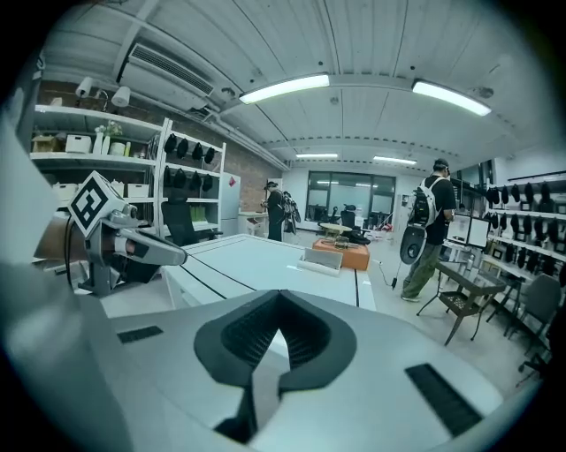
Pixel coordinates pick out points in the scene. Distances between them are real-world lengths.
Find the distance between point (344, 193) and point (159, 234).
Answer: roughly 5.33 m
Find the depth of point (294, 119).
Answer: About 2.51 m.
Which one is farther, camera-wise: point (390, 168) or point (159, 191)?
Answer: Point (390, 168) is more distant.
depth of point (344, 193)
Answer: About 4.74 m.
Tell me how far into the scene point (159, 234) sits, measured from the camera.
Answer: Roughly 1.28 m.
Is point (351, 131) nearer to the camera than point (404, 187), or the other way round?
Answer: Should be point (351, 131).
